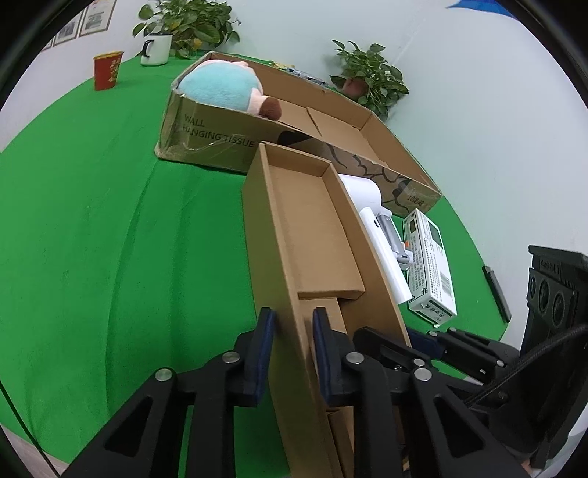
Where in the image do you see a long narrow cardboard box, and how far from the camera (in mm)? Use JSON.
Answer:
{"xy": [305, 220], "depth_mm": 192}

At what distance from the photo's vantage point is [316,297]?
0.16 m

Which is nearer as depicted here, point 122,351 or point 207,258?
point 122,351

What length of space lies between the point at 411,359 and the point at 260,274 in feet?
0.37

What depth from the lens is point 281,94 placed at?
454 millimetres

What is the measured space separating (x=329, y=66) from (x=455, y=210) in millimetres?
1035

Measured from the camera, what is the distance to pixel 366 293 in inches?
6.65

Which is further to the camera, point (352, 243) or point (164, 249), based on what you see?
point (352, 243)

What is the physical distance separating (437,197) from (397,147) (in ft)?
0.55

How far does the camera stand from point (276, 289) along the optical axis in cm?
13.7

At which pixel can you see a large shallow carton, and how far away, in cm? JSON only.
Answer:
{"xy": [367, 114], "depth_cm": 51.8}

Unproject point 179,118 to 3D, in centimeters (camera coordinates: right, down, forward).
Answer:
(-11.8, -14.0, 18.1)

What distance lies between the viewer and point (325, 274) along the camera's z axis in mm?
167

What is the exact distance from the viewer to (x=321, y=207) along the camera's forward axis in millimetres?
210

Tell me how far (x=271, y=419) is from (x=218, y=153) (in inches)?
10.12

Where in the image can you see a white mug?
[156, 47]

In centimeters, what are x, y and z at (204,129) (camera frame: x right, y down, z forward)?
(-9.1, -12.9, 19.4)

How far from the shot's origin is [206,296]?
0.16 m

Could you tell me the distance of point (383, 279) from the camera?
15.9 centimetres

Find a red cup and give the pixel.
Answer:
(106, 70)
